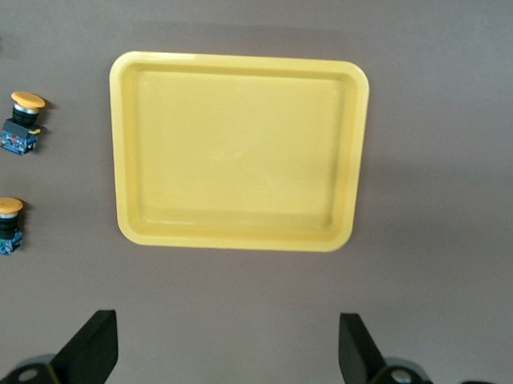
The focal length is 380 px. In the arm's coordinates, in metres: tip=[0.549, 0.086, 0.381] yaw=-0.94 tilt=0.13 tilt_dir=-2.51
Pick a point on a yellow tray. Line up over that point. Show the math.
Yellow tray: at (238, 148)
Where the gripper would land: (246, 157)
Offset right in the picture ≈ -0.011 m
Offset up in the picture ≈ 0.014 m
Picture right, in the arm's axes = (cos(yaw), sin(yaw)) = (cos(-0.94), sin(-0.94)) = (0.590, -0.808)
Picture up, in the arm's axes = (-sin(yaw), cos(yaw)) = (0.808, 0.590)
Move = offset right × picture right + offset up × picture up = -0.011 × (0.590, -0.808) + 0.014 × (0.808, 0.590) = (0.005, 0.017) m
New position = tip + move = (0.549, 0.086) + (0.005, 0.017) = (0.554, 0.103) m
Distance to move = √(0.005² + 0.017²) = 0.018 m
Lined up before the move (within 0.02 m)? 0.018 < 0.02, so yes
